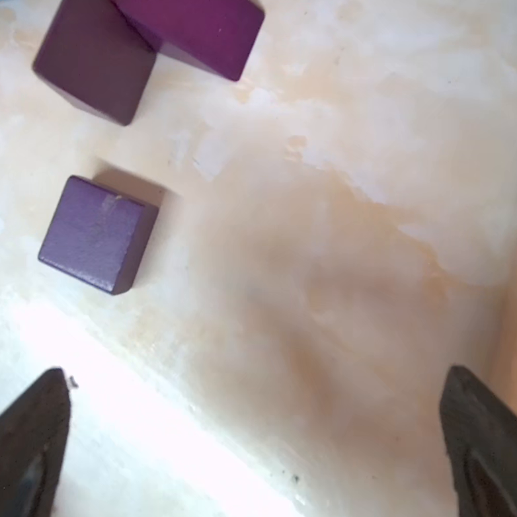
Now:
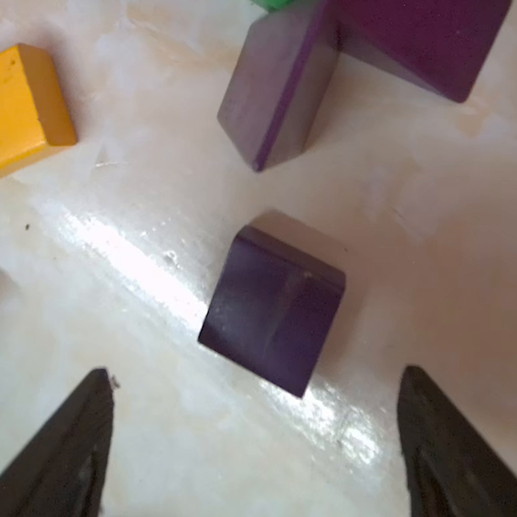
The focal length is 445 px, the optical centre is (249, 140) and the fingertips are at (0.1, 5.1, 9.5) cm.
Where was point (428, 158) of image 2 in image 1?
[215, 120]
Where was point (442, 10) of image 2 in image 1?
[202, 13]
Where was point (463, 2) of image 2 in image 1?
[220, 10]
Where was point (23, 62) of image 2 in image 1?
out of view
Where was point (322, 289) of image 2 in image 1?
[128, 206]
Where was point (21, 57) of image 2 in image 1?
out of view
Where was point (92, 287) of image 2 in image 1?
out of view
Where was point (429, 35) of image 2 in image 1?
[196, 30]
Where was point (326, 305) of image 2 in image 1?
[132, 220]
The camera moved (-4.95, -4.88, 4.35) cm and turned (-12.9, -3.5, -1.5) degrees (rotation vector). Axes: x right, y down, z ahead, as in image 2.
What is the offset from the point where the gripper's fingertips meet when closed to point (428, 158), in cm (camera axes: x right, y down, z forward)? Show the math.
Match in image 1: (215, 120)
Lens distortion: small
With the camera's turn undone = (215, 120) rotated by (12.9, 3.5, 1.5) degrees = (244, 16)
Parallax in x = 244 - 428 = -184 px
Pixels from centre = 244 - 249 = -5 px
Depth = (focal length × move right - pixels from centre × move ahead) / parallax = (445 × (-4.95) - (-5) × 4.35) / (-184) = (-2202.75 - (-21.75)) / (-184) = -2181 / (-184) = 11.9 cm
Right of the camera = (x - centre x) × depth / focal length = (428 - 249) × 11.9 / 445 = 4.8 cm
Down from the camera = (y - centre y) × depth / focal length = (158 - 140) × 11.9 / 445 = 0.5 cm
From the fingertips = (right, down, depth) - fingertips = (4.8, 0.5, 11.9) - (0.1, 5.1, 9.5) = (4.7, -4.6, 2.4) cm
Between the fingers? no
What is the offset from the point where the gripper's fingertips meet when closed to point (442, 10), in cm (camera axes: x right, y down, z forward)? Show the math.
Match in image 1: (202, 13)
Lens distortion: small
With the camera's turn undone = (202, 13) rotated by (12.9, 3.5, 1.5) degrees = (231, -105)
Parallax in x = 231 - 442 = -211 px
Pixels from centre = 231 - 249 = -18 px
Depth = (focal length × move right - pixels from centre × move ahead) / parallax = (445 × (-4.95) - (-18) × 4.35) / (-211) = (-2202.75 - (-78.3)) / (-211) = -2124.45 / (-211) = 10.1 cm
Right of the camera ≈ 4.3 cm
Down from the camera ≈ -2.7 cm
From the fingertips = (right, down, depth) - fingertips = (4.3, -2.7, 10.1) - (0.1, 5.1, 9.5) = (4.2, -7.8, 0.6) cm
Between the fingers? no
